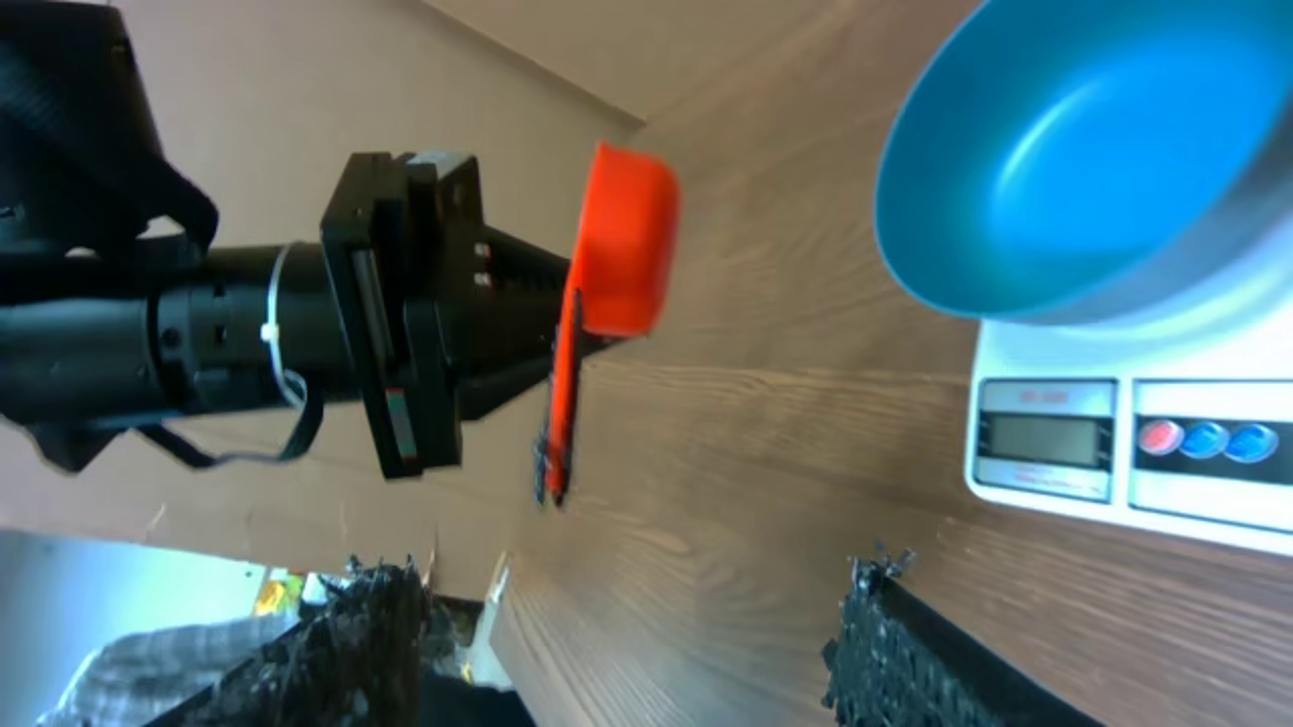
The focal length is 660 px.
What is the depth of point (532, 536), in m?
0.896
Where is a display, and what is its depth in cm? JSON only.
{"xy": [1057, 441], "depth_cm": 30.5}
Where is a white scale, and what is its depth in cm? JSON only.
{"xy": [1128, 433], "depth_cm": 27.9}
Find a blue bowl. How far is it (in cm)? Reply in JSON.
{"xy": [1087, 128], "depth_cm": 31.0}
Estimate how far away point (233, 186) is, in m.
0.764
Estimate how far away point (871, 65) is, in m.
0.540
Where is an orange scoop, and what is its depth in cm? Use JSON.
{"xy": [617, 281], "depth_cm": 19.7}
